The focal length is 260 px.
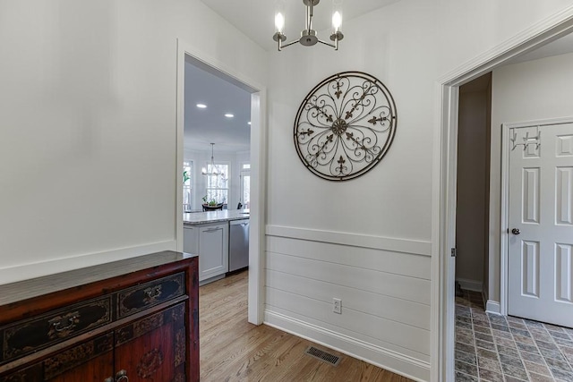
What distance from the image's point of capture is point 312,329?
2.31 meters

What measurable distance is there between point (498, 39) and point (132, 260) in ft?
7.55

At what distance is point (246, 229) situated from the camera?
446 cm

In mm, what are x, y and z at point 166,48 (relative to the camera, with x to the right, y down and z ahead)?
(-782, -931, 1717)

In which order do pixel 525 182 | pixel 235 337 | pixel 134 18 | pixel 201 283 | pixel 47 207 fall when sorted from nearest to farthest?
pixel 47 207 → pixel 134 18 → pixel 235 337 → pixel 525 182 → pixel 201 283

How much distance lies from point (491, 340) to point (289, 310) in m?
1.83

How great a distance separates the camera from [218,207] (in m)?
6.31

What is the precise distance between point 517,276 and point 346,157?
238 cm

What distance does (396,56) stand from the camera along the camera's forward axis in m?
1.94

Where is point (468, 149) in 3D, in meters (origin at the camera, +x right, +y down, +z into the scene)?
(2.50, -0.56, 3.60)

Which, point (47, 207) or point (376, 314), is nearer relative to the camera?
point (47, 207)

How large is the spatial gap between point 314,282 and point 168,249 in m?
1.27

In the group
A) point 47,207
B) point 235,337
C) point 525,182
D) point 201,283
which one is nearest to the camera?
point 47,207

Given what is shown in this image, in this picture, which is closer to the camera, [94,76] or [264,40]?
[94,76]

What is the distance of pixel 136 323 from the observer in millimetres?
1204

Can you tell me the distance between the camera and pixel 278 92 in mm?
2555

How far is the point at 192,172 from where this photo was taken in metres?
8.62

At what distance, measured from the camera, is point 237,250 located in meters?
4.22

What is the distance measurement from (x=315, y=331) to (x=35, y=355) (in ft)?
6.23

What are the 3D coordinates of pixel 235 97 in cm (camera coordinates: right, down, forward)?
(-78, -143, 404)

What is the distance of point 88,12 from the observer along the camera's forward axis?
1346 mm

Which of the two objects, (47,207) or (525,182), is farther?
(525,182)

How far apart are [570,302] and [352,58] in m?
3.16
